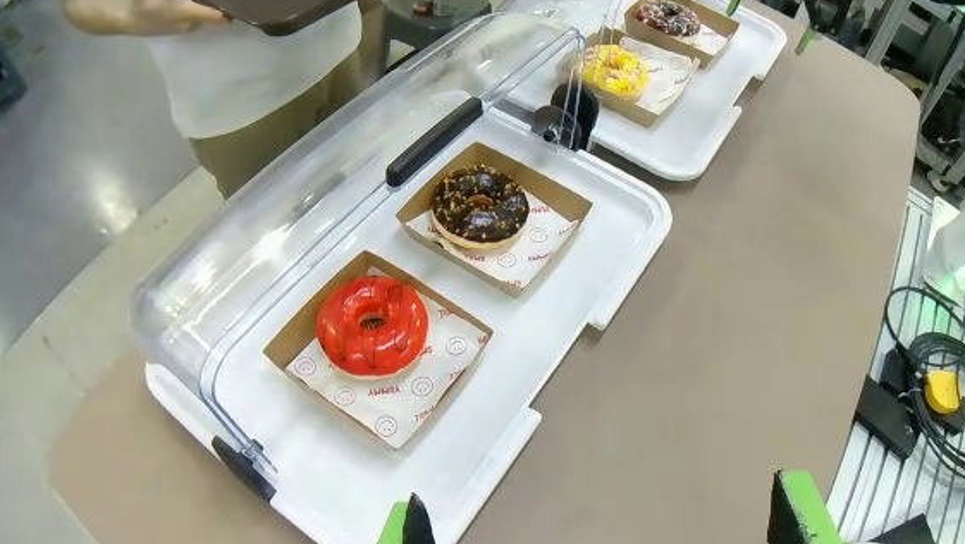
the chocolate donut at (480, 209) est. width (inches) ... 3
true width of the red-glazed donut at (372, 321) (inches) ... 4
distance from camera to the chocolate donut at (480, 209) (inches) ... 23
